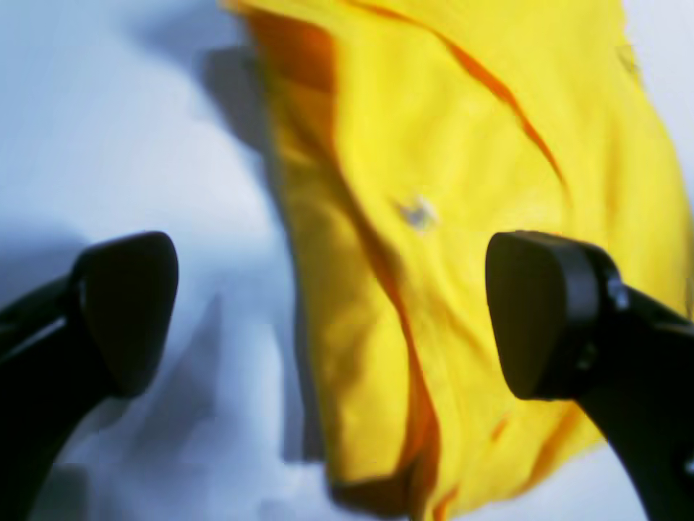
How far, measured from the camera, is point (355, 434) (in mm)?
152

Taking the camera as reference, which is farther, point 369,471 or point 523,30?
point 523,30

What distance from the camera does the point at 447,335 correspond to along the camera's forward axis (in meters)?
0.172

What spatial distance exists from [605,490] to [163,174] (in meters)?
0.257

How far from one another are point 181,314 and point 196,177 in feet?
0.183

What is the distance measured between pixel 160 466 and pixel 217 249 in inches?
3.24

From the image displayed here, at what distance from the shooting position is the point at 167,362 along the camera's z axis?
5.72 inches

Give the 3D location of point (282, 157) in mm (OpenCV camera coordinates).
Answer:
(-28, -45, 172)

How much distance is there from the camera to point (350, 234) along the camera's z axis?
0.547 feet

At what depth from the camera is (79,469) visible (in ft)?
0.429

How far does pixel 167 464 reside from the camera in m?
0.140

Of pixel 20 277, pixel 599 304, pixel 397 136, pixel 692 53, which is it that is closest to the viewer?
pixel 599 304

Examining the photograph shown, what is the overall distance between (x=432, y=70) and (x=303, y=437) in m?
0.185

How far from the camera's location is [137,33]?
0.163 metres

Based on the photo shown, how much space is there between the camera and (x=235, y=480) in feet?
0.478

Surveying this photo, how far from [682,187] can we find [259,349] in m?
0.280

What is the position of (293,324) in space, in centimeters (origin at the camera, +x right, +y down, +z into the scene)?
(-2.2, 2.7, 16.3)

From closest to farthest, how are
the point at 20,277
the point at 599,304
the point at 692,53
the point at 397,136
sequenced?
1. the point at 599,304
2. the point at 20,277
3. the point at 397,136
4. the point at 692,53

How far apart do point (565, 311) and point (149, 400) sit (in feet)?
0.457

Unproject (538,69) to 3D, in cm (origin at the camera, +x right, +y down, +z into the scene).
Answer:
(11.1, -11.1, 23.0)

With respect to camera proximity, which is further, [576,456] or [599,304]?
[576,456]

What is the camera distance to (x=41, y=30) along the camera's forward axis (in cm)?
15.2
